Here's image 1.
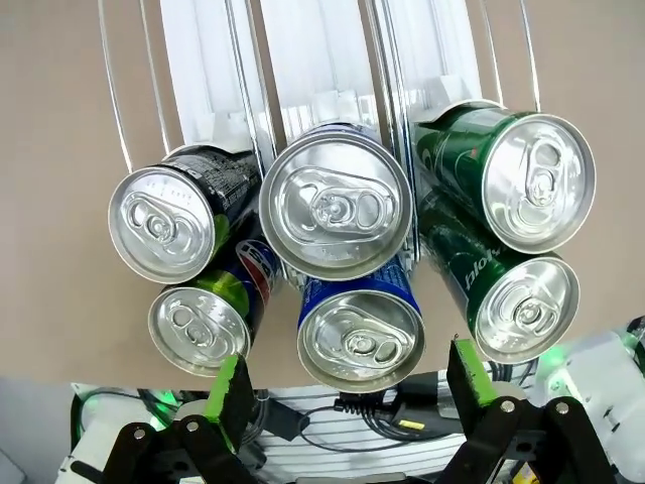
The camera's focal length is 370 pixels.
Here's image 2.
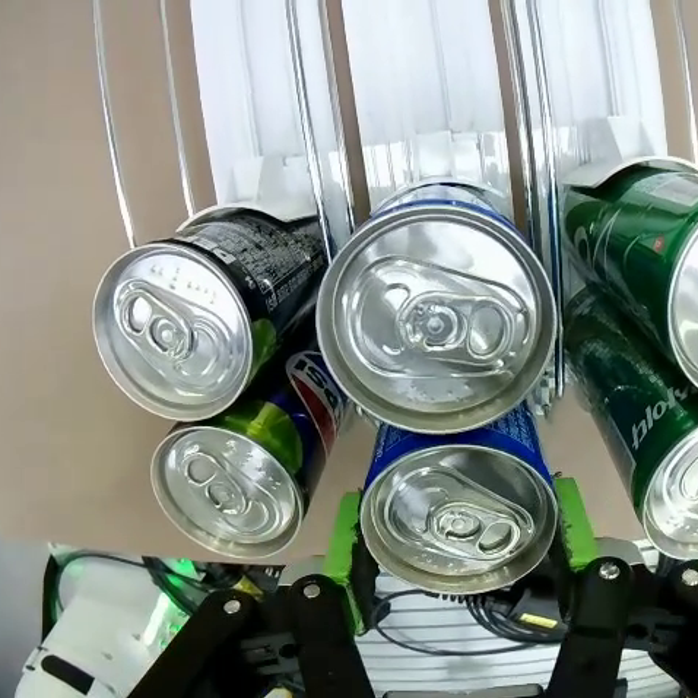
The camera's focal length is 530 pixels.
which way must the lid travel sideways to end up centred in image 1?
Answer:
Right.
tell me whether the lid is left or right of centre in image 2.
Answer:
Left.
